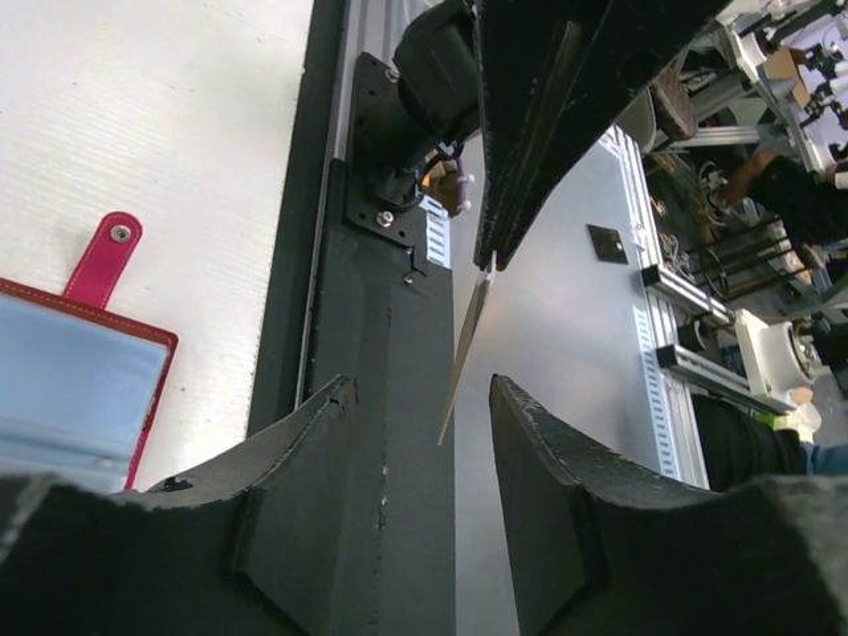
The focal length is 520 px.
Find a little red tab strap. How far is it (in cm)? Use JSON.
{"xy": [101, 265], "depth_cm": 28.3}
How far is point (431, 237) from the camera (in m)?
0.480
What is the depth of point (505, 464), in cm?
12.5
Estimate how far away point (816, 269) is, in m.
2.782
